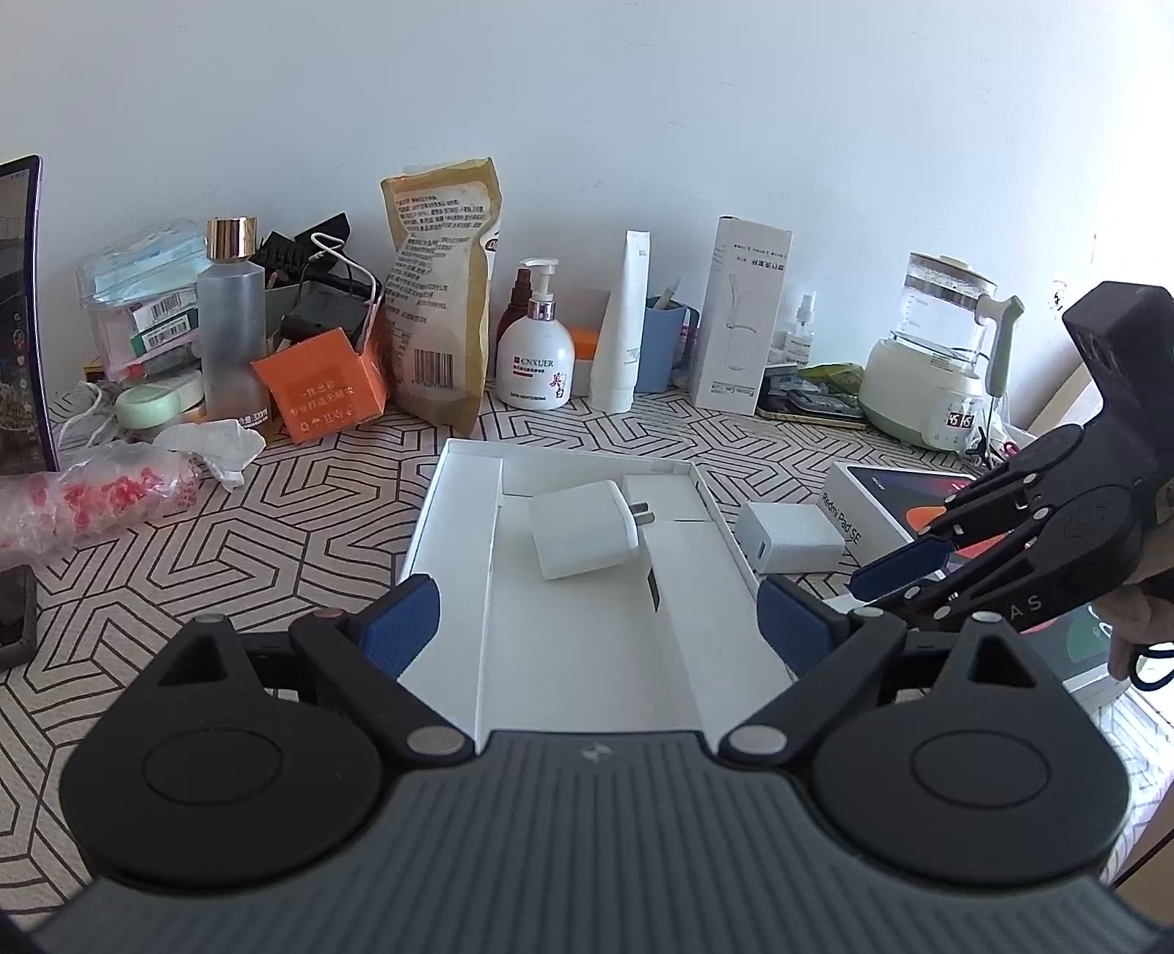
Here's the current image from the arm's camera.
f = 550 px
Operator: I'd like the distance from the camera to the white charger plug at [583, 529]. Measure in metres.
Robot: roughly 0.295 metres
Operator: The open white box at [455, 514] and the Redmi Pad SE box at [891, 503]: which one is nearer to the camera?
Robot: the open white box
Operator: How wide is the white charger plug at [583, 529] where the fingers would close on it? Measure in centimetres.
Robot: roughly 7.0 centimetres
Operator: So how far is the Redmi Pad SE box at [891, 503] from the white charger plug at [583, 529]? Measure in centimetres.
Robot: roughly 23.3 centimetres
